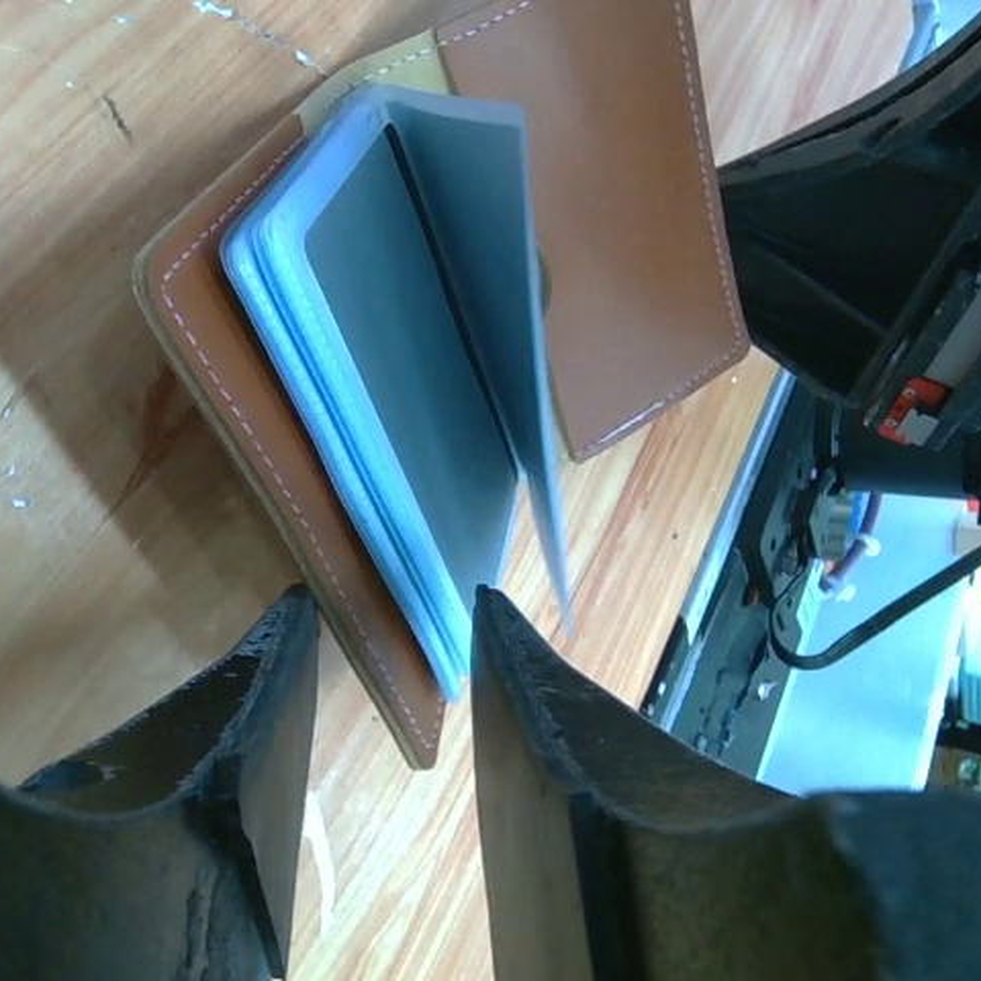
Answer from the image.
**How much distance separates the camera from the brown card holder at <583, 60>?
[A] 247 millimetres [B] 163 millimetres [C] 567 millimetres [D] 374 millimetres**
B

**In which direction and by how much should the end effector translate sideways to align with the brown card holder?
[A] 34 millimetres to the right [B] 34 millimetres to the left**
A

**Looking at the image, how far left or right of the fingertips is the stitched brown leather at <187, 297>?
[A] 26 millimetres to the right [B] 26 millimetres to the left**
B

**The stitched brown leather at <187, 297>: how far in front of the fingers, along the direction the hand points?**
11 millimetres

